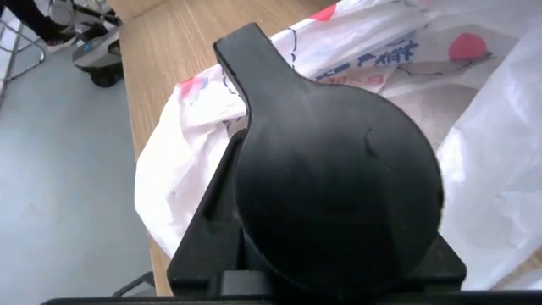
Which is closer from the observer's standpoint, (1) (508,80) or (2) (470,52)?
(1) (508,80)

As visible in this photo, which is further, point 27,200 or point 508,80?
point 27,200

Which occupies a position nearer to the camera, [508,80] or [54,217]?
[508,80]

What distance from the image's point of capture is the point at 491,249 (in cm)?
13.2

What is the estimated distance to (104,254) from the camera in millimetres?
1098

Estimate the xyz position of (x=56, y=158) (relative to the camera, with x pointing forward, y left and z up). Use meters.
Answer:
(1.484, 1.152, -0.039)

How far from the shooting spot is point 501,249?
0.130 meters

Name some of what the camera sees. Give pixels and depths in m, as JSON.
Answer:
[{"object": "bag", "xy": [508, 169], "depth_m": 0.144}]

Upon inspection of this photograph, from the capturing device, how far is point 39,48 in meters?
2.325

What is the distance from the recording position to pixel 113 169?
134.5 cm

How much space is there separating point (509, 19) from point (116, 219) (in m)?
1.336

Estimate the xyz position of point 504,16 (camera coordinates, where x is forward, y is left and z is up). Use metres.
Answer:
(0.197, -0.166, 0.096)

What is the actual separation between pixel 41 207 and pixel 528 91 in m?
1.722

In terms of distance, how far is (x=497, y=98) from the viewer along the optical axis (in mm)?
155

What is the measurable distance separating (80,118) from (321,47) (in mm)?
1834

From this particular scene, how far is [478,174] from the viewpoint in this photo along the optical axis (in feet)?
0.502

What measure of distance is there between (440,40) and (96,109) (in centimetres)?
185.0

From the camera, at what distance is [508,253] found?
128mm
